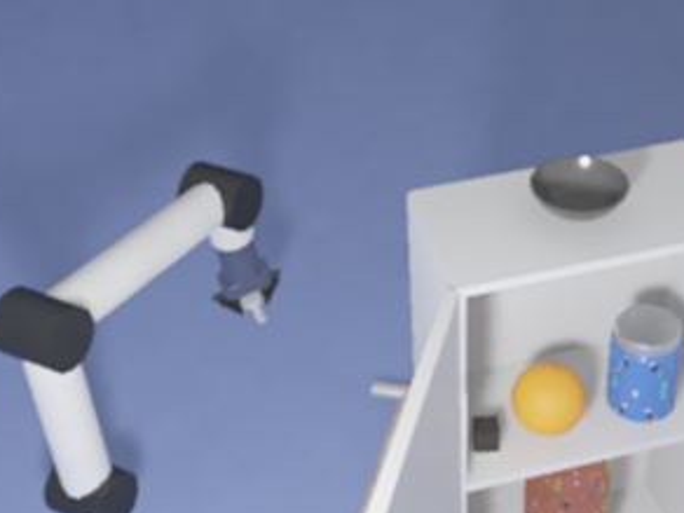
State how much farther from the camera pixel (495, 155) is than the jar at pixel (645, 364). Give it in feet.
3.3 feet

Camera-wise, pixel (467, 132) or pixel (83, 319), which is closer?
pixel (83, 319)

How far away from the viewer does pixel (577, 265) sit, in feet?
4.0 feet

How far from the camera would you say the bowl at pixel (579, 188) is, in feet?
4.3 feet

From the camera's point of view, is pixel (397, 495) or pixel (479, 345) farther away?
pixel (479, 345)

